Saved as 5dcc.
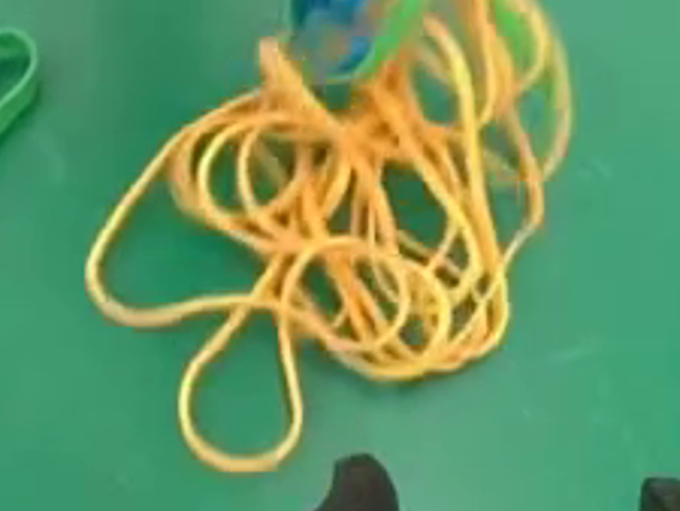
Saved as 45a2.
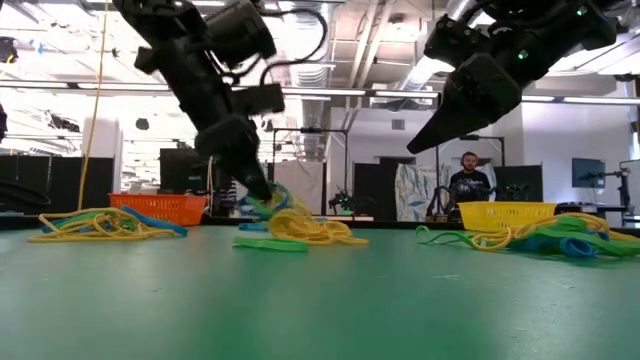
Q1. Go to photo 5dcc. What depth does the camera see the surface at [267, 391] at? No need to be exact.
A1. Looks like 0.22 metres.

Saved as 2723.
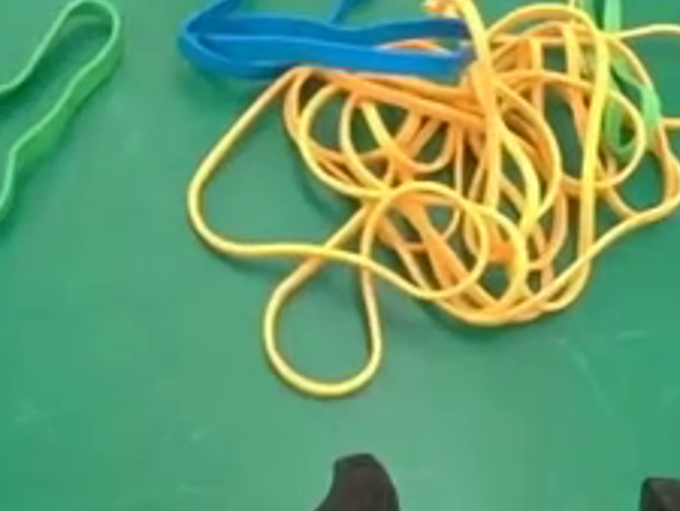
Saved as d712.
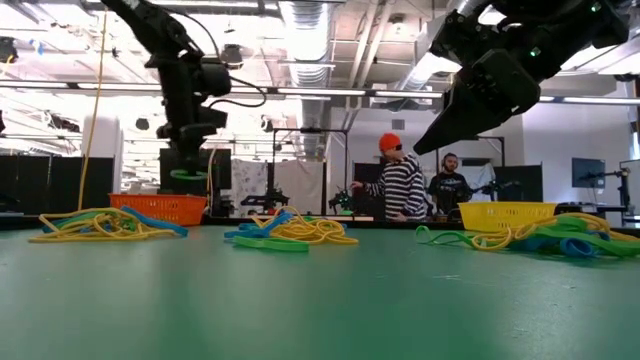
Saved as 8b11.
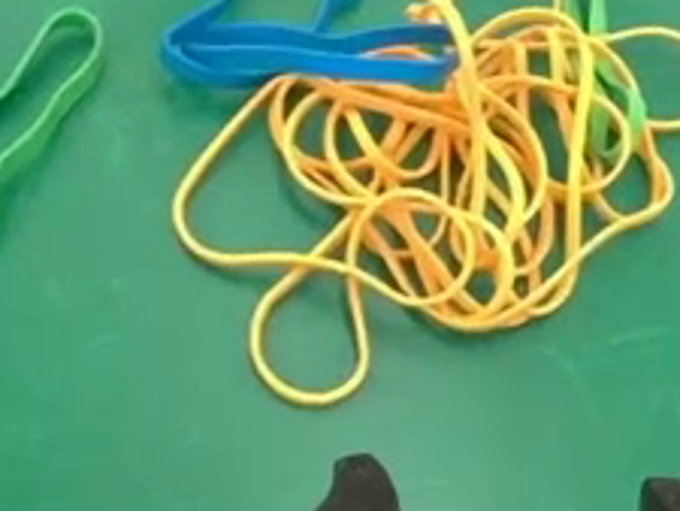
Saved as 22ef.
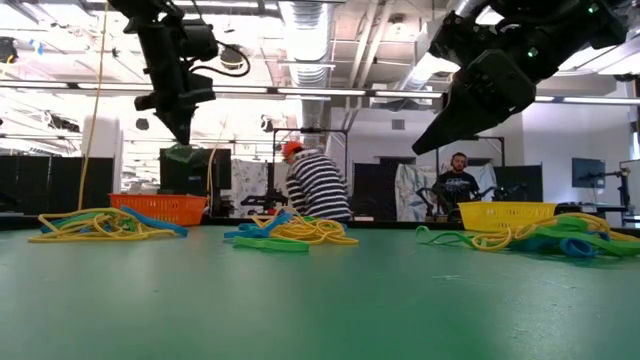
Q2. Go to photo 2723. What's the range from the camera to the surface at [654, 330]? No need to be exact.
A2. The camera is 0.24 metres from the surface at [654, 330].

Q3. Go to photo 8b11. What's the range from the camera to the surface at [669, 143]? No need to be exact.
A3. Roughly 0.28 metres.

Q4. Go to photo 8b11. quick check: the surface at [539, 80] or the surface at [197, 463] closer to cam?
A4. The surface at [197, 463] is closer.

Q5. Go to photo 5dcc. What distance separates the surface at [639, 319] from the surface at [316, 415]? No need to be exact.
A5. Best guess: 0.09 metres.

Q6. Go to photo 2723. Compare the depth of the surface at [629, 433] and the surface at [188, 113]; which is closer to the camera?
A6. That would be the surface at [629, 433].

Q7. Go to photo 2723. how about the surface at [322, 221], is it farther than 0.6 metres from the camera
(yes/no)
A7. no

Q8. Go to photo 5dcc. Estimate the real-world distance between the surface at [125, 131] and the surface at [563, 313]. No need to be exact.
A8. 0.12 metres or so.

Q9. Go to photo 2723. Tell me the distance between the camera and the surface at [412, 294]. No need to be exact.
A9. It's roughly 0.24 metres from the lens.

